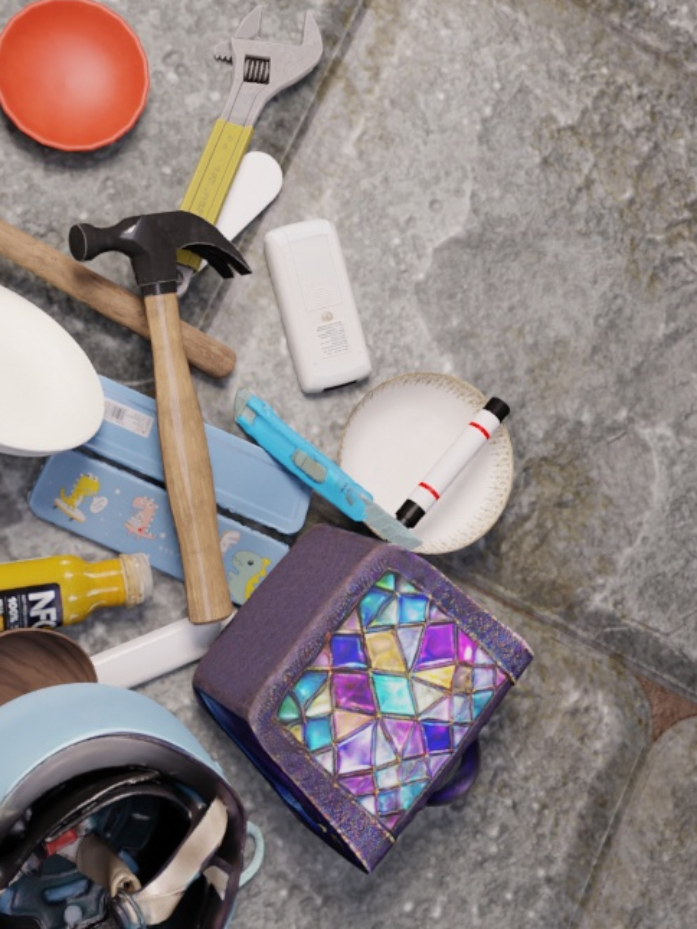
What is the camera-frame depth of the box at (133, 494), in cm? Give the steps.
Edge pixels: (46, 460), (278, 562)
Real size parallel to the image plane ≈ 19.6 cm
Apparent size = √((278 - 46)² + (562 - 460)²) = 253 px
Focal length ≈ 1320 px
Depth = focal length × real size / apparent size = 1320 × 19.6 / 253 = 102.3 cm
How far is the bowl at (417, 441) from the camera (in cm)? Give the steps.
Edge pixels: (372, 387), (494, 525)
Real size parallel to the image plane ≈ 14.7 cm
Apparent size = √((494 - 372)² + (525 - 387)²) = 184 px
Depth = focal length × real size / apparent size = 1320 × 14.7 / 184 = 105.5 cm
